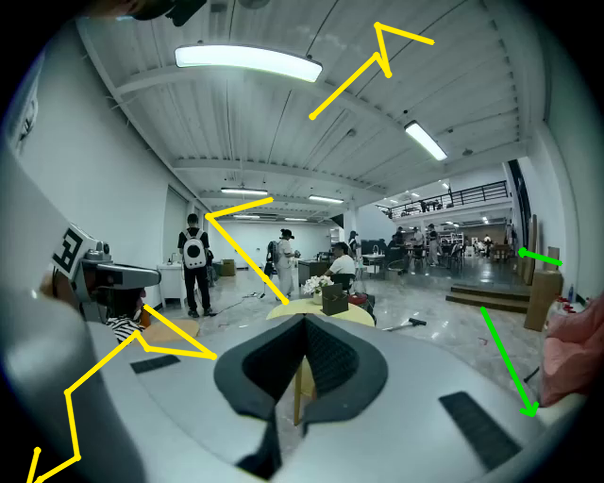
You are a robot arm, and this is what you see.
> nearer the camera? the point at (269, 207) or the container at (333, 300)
the container at (333, 300)
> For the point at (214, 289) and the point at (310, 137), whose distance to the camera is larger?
the point at (214, 289)
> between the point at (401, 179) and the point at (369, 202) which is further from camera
the point at (369, 202)
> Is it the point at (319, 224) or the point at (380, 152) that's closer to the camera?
the point at (380, 152)
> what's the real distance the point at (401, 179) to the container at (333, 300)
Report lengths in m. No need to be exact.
~4.1 metres
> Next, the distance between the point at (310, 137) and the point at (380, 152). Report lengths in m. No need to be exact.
~1.4 metres
